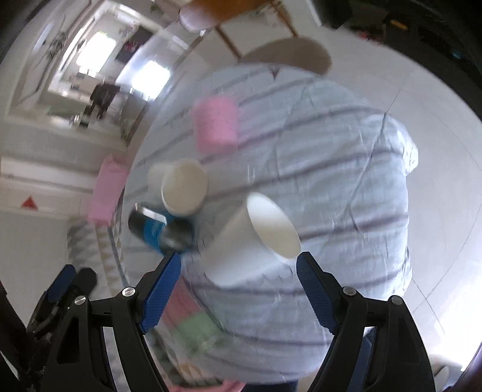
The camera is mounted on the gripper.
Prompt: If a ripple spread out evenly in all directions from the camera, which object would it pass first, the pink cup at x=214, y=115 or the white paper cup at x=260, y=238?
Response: the white paper cup

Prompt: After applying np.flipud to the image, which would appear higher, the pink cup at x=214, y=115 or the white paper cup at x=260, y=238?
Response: the white paper cup

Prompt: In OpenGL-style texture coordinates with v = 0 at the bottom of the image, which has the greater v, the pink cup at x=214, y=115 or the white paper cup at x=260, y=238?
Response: the pink cup

